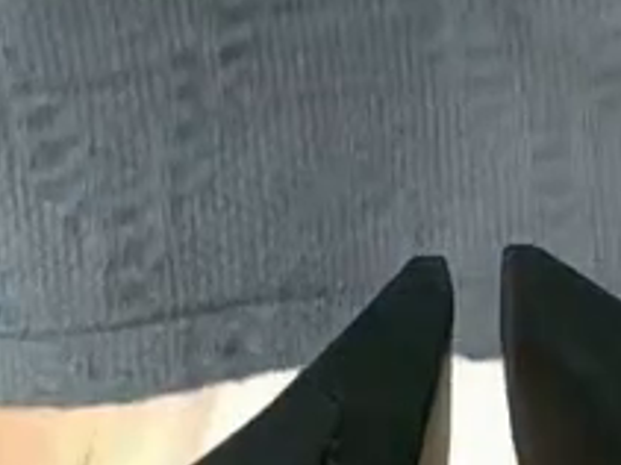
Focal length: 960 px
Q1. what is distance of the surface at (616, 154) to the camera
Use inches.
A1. 6.2

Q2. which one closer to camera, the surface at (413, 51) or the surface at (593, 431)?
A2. surface at (593, 431)

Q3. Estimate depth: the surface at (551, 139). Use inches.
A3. 6.3

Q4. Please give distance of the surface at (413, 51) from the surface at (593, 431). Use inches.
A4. 3.8

